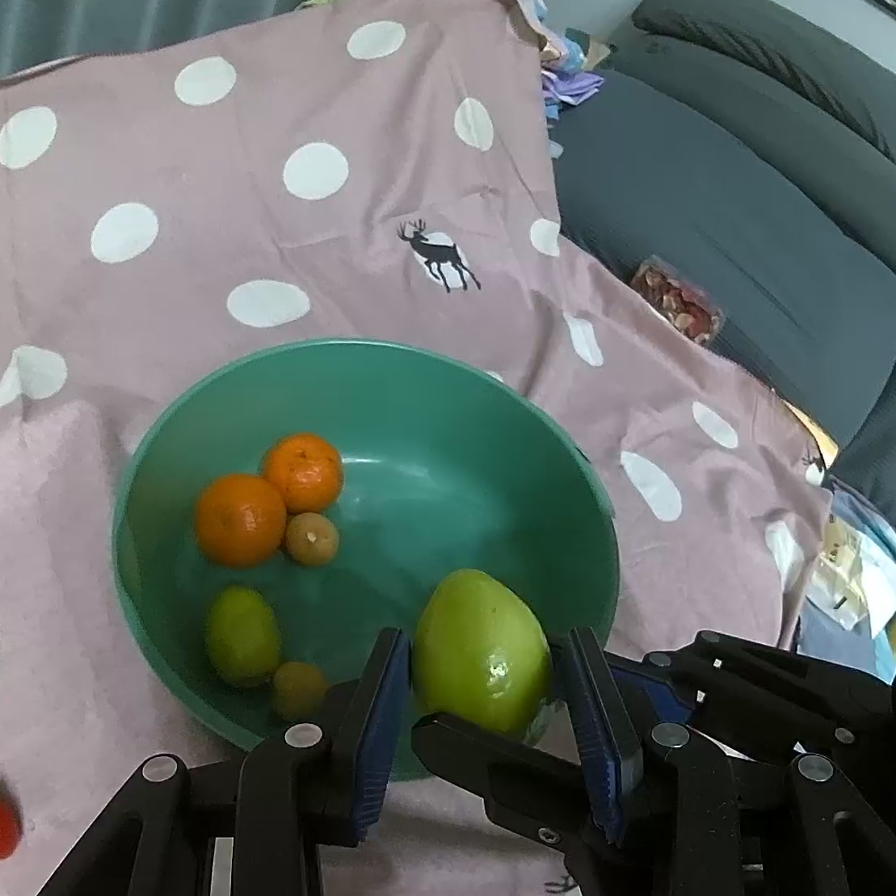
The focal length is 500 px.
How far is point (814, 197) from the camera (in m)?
0.54
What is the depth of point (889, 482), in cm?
58.7
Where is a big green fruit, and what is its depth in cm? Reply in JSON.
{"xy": [482, 666], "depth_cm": 10.7}
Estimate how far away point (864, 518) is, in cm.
59.6
